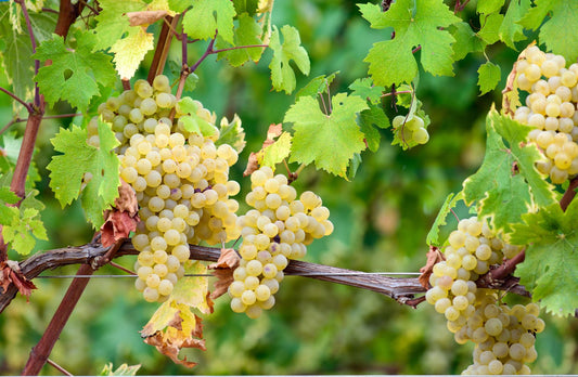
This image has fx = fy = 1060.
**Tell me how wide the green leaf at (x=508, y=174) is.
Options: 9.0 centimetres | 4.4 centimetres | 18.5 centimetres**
9.0 centimetres

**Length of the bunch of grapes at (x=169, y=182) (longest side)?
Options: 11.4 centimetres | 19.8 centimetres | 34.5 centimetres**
19.8 centimetres

